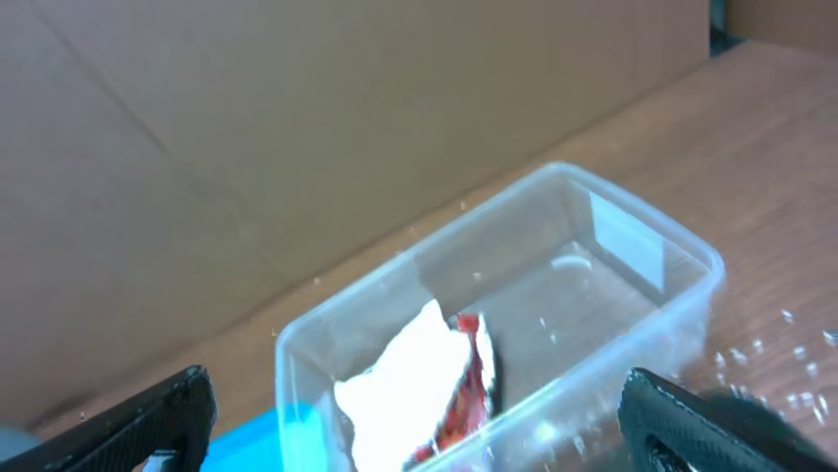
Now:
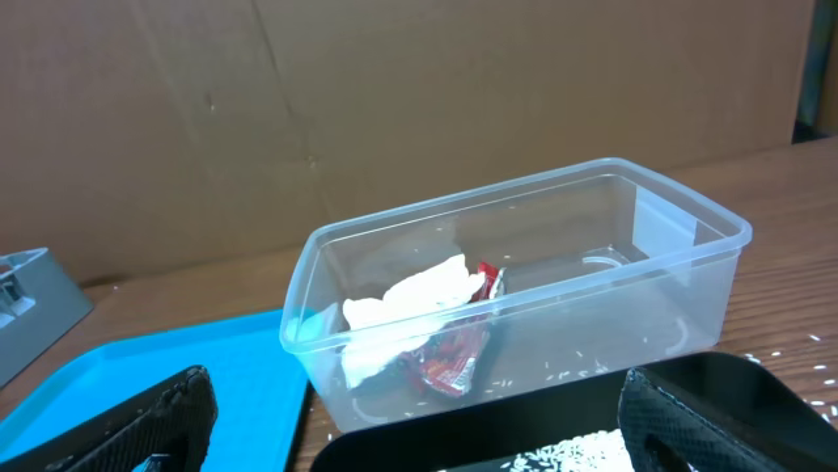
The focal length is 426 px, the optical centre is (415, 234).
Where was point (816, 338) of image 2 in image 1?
[788, 314]
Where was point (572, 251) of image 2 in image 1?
[538, 254]
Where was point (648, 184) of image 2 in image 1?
[604, 194]
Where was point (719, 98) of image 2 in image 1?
[636, 36]
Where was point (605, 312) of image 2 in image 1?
[603, 378]
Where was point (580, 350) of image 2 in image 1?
[586, 408]
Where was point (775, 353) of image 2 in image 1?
[757, 342]
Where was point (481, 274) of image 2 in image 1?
[464, 335]
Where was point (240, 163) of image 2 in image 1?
[164, 252]
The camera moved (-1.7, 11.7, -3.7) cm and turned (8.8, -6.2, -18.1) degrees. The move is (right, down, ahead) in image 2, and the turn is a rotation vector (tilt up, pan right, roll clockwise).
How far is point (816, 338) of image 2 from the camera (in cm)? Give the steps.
Match in image 1: (788, 314)
Lens distortion: small
Without the rotation = (788, 314) rotated by (-8.8, 6.2, 18.1) degrees = (844, 540)
Parallax in y = 540 − 338 = 202 px
Pixels from centre = 540 − 234 = 306 px
Depth = (focal length × move down − pixels from centre × move ahead) / parallax = (426 × 11.7 − 306 × (-3.7)) / 202 = (4984.2 − (-1132.2)) / 202 = 6116.4 / 202 = 30.3 cm
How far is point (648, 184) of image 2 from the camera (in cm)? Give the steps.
Match in image 1: (604, 194)
Lens distortion: small
Without the rotation = (604, 194) rotated by (-8.8, 6.2, 18.1) degrees = (656, 330)
Parallax in y = 330 − 184 = 146 px
Pixels from centre = 330 − 234 = 96 px
Depth = (focal length × move down − pixels from centre × move ahead) / parallax = (426 × 11.7 − 96 × (-3.7)) / 146 = (4984.2 − (-355.2)) / 146 = 5339.4 / 146 = 36.6 cm
